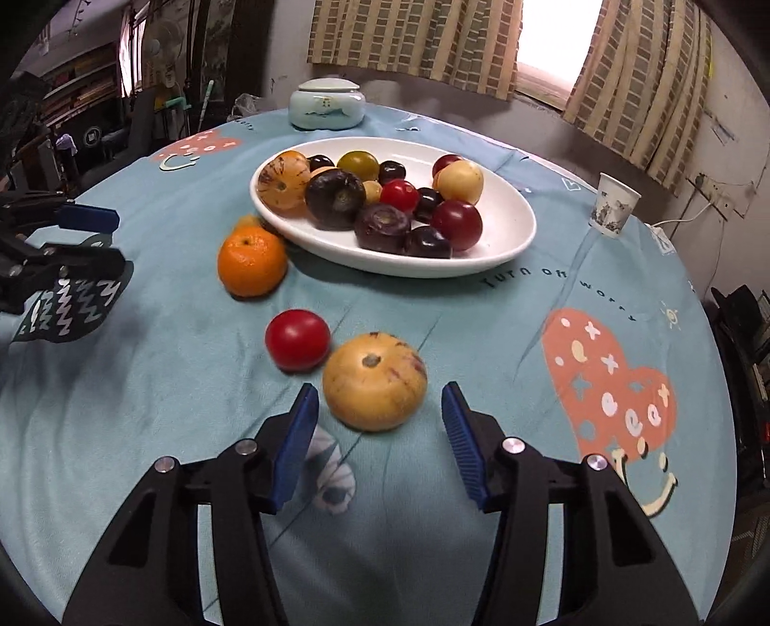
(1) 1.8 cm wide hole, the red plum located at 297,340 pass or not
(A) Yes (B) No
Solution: (B) No
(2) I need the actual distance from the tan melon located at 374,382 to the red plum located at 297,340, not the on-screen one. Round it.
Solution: 4 cm.
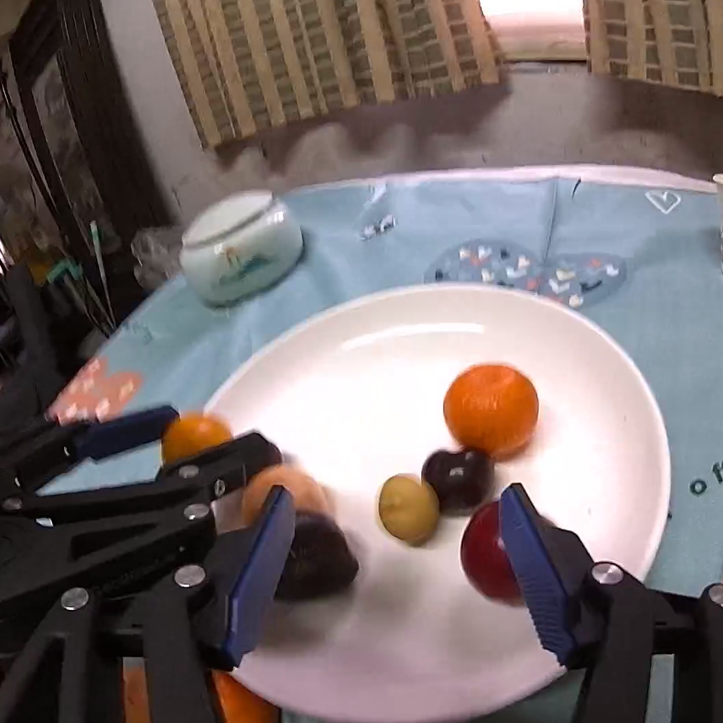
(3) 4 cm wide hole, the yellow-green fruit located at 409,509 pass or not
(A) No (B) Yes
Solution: (B) Yes
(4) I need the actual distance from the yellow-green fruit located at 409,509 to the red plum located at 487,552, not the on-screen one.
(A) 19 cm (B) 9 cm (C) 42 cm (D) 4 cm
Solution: (D) 4 cm
